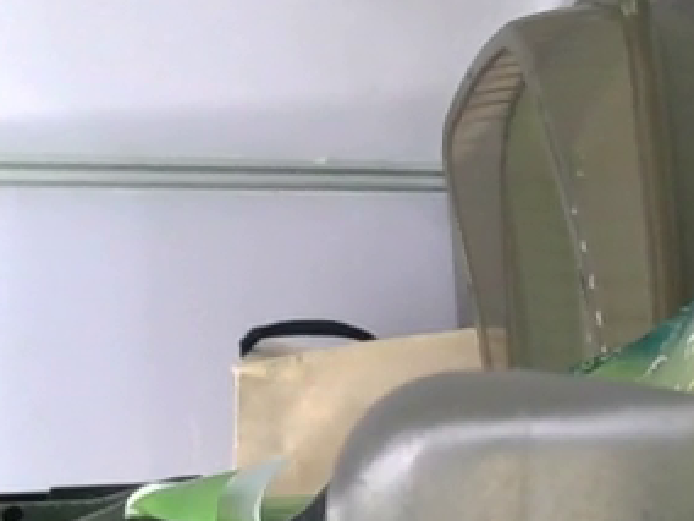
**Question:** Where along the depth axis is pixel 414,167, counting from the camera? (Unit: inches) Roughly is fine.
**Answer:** 47 in

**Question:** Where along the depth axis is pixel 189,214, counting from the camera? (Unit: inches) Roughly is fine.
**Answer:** 46 in

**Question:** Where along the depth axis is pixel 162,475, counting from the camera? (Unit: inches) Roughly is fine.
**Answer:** 43 in

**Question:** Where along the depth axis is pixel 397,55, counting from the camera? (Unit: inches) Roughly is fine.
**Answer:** 36 in

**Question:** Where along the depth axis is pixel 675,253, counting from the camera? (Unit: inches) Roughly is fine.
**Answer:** 18 in

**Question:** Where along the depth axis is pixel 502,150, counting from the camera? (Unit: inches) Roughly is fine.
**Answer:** 28 in

